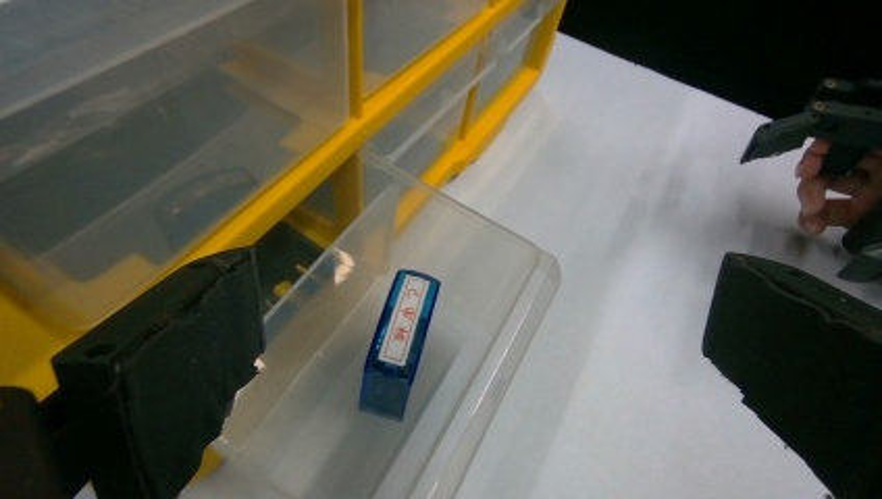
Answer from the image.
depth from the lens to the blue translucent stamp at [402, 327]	0.172 meters
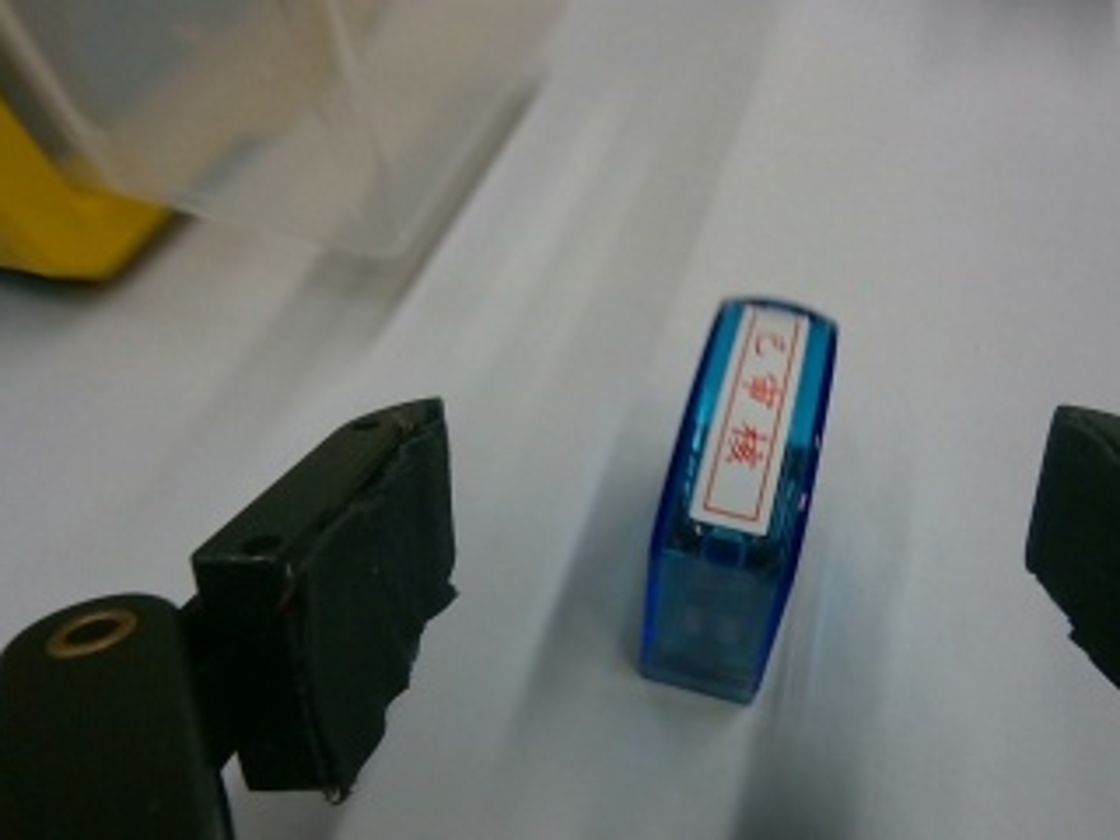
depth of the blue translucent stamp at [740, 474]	0.099 meters
